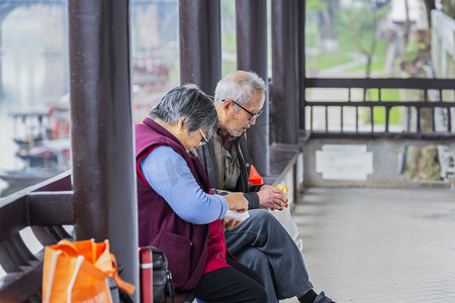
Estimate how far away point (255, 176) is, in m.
7.837
